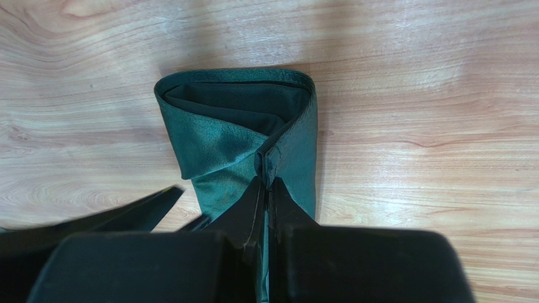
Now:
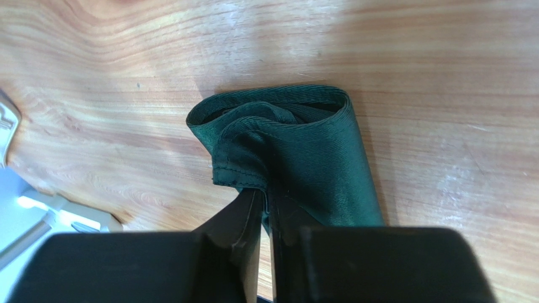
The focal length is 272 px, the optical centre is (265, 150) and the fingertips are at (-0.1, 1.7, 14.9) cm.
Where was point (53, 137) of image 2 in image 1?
out of view
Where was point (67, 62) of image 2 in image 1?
[18, 73]
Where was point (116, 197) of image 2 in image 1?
[67, 208]
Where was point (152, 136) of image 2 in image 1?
[105, 132]
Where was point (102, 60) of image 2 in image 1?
[56, 67]
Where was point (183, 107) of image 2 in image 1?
[132, 99]
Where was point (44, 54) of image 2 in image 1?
out of view
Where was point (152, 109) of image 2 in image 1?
[104, 106]
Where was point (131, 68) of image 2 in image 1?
[84, 72]
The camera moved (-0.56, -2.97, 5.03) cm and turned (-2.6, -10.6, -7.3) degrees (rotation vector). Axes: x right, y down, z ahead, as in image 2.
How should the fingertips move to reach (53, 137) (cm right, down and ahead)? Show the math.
In image 1: out of view, so can't triangulate
Estimated depth ≈ 28.5 cm
Right of the camera ≈ -22.6 cm
Down from the camera ≈ -1.4 cm
Offset = (right, down, depth) − fingertips = (-22.6, -1.4, 28.5) − (-0.1, 1.7, 14.9) = (-22.5, -3.1, 13.6) cm
Would closing now pinch that exact spot? no
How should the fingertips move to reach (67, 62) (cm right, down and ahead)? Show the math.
In image 1: (18, 73)
Lens distortion: small
Without the rotation = (18, 73) rotated by (2.6, 10.6, 7.3) degrees = (105, 46)
Shift in x = 105 − 67 = 38 px
Pixels from centre = 105 − 265 = -160 px
Depth = (focal length × move right − pixels from centre × move ahead) ÷ shift = (272 × (-0.56) − (-160) × 5.03) ÷ 38 = (-152.32 − (-804.8)) ÷ 38 = 652.48 ÷ 38 = 17.2 cm
Right of the camera ≈ -12.7 cm
Down from the camera ≈ -5.6 cm
Offset = (right, down, depth) − fingertips = (-12.7, -5.6, 17.2) − (-0.1, 1.7, 14.9) = (-12.6, -7.3, 2.3) cm
Would closing now pinch that exact spot? no
